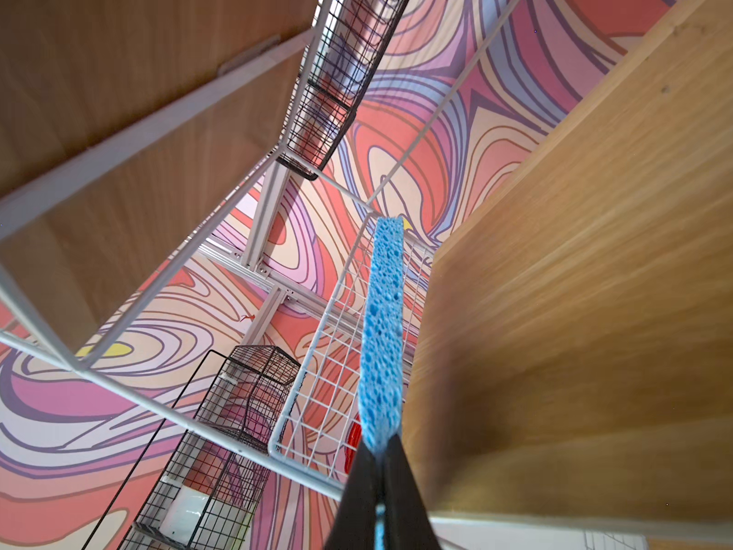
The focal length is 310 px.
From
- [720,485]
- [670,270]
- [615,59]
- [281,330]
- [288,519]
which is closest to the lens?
[720,485]

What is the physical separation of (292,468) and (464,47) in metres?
0.413

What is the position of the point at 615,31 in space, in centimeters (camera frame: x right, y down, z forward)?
(25.0, -22.8, 30.1)

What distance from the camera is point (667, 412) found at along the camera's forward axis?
0.072m

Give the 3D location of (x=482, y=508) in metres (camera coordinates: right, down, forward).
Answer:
(0.041, 0.077, 0.107)

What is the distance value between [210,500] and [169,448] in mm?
195

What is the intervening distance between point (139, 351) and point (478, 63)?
67.0 centimetres

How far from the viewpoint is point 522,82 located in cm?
35.3

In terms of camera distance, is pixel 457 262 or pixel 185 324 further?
pixel 185 324

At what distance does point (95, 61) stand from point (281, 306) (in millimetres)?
665

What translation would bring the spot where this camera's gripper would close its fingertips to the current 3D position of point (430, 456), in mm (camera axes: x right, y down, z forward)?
(29, 30, 51)

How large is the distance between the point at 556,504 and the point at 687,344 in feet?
0.175

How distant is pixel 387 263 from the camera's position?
0.433 ft

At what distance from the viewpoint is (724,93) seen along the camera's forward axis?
0.096 meters

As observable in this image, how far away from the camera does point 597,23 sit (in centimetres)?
30.1

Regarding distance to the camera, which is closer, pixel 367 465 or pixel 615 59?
pixel 367 465

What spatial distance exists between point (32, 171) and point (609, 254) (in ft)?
0.555

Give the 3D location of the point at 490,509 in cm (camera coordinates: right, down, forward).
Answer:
(4.3, 7.5, 10.4)

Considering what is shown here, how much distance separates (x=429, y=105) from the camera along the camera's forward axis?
0.400 meters

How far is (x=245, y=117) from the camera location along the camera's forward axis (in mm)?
170

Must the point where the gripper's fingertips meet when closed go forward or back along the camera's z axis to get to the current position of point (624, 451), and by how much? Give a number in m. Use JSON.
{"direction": "back", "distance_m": 0.018}

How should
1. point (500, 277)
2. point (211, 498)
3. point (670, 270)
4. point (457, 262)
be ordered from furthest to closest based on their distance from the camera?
point (211, 498) → point (457, 262) → point (500, 277) → point (670, 270)

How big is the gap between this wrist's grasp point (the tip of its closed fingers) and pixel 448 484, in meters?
0.056

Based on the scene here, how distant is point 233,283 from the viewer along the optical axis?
691mm

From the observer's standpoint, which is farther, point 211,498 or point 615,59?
point 211,498

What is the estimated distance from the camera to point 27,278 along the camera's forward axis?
0.286ft

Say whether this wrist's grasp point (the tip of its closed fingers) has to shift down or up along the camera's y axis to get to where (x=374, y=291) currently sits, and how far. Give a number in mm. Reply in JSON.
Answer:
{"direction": "up", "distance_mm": 44}
